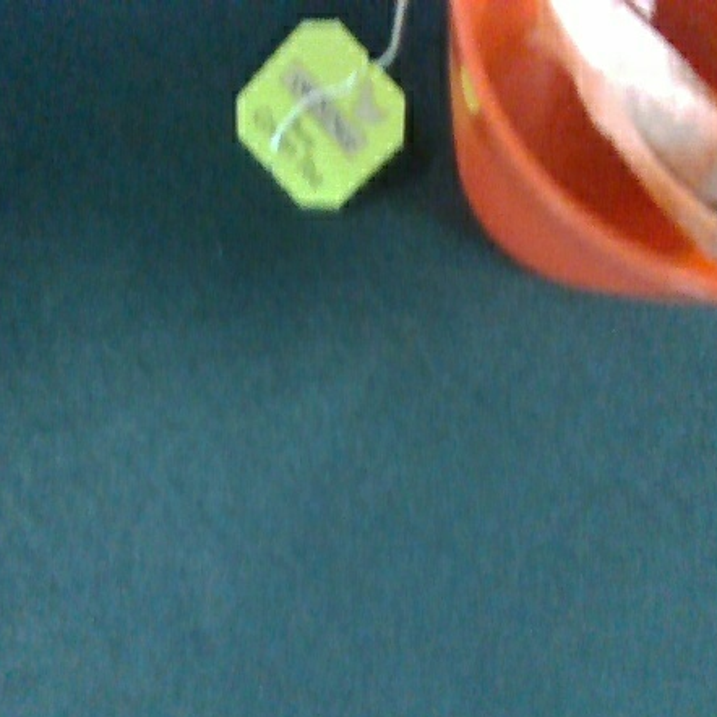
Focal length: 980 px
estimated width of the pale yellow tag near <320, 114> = 1.1 in
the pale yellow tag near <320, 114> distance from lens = 7.3 in
